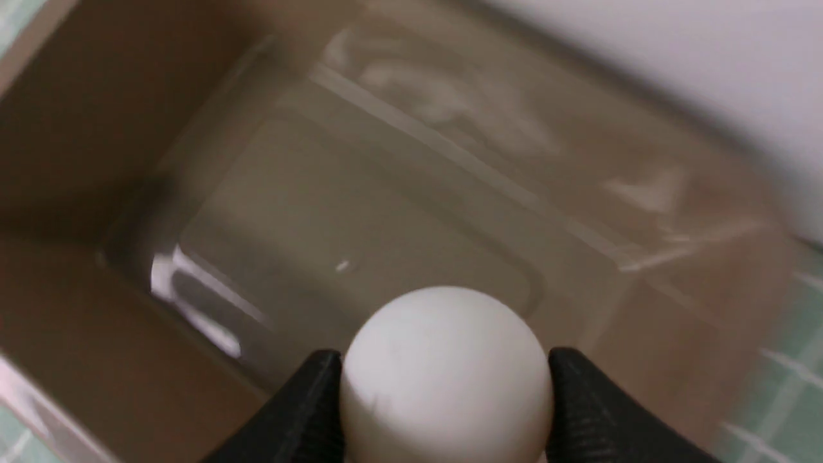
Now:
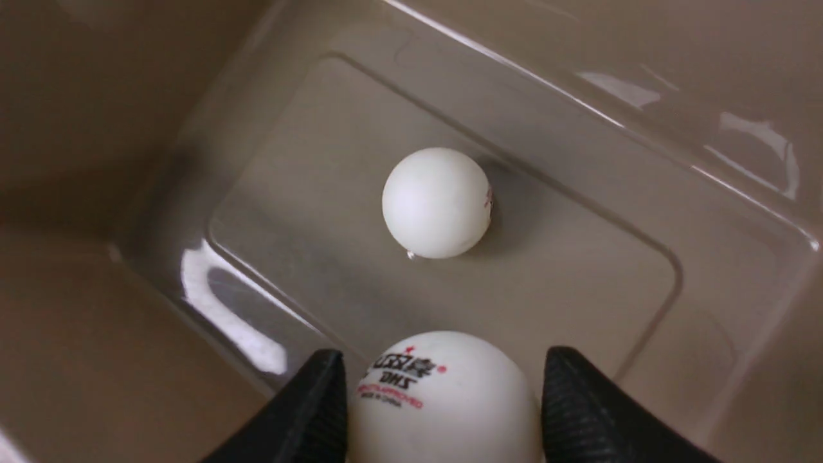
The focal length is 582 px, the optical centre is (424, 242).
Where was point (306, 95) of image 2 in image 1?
[263, 136]
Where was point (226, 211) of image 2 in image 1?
[195, 226]
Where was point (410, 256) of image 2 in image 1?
[343, 266]
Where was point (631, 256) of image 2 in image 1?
[503, 269]
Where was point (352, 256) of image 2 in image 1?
[296, 265]
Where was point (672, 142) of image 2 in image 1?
[535, 187]
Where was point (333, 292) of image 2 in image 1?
[281, 292]
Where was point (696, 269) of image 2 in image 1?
[547, 280]
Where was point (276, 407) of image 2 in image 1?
on the gripper
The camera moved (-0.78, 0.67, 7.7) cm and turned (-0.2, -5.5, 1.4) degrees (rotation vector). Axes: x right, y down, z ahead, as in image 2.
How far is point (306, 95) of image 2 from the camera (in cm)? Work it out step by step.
Match in image 1: (263, 136)
Lens distortion: small
With the camera's turn undone = (263, 136) rotated by (0.2, 5.5, -1.4) degrees = (319, 139)
Shift in y = 139 − 95 = 44 px
Pixels from centre = 139 − 242 = -103 px
Depth = (focal length × move down − pixels from centre × move ahead) / shift = (582 × 0.67 − (-103) × 7.7) / 44 = (389.94 − (-793.1)) / 44 = 1183.04 / 44 = 26.9 cm
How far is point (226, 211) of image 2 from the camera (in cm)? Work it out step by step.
Match in image 1: (195, 226)
Lens distortion: small
With the camera's turn undone = (195, 226) rotated by (0.2, 5.5, -1.4) degrees = (257, 229)
Shift in x = 257 − 226 = 31 px
Pixels from centre = 257 − 424 = -167 px
Depth = (focal length × move right − pixels from centre × move ahead) / shift = (582 × (-0.78) − (-167) × 7.7) / 31 = (-453.96 − (-1285.9)) / 31 = 831.94 / 31 = 26.8 cm
